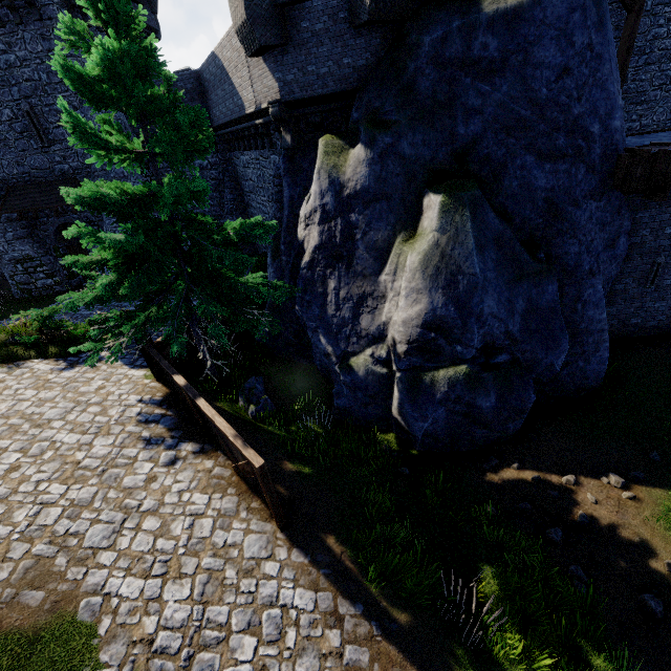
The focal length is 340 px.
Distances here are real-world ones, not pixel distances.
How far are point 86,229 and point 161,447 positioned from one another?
494 cm

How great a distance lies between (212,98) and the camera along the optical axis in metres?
16.8

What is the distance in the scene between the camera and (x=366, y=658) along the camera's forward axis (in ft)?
16.8

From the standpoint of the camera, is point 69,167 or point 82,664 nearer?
point 82,664

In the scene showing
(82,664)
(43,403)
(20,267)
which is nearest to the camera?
(82,664)

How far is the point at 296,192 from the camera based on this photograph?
11633mm

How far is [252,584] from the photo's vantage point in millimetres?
5633

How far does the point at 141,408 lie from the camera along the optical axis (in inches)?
345

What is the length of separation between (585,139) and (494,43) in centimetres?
333

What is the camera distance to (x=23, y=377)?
966 cm

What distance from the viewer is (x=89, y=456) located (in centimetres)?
739

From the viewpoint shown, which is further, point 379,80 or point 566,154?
point 379,80

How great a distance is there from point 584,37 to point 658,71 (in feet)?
29.7

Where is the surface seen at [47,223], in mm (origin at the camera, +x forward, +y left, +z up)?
(21094, 18094, 7020)

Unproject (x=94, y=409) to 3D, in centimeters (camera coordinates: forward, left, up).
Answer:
(862, 619, -190)

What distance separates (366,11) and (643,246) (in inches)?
397

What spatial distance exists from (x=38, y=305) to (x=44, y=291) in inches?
79.6

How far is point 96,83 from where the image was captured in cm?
686

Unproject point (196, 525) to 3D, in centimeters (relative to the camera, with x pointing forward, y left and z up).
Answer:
(632, 262, -358)

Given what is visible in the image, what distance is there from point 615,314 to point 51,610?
15638mm

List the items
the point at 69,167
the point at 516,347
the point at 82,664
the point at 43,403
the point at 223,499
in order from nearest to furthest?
the point at 82,664 < the point at 223,499 < the point at 516,347 < the point at 43,403 < the point at 69,167

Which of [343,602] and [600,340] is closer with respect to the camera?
[343,602]

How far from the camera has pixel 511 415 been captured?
8469mm
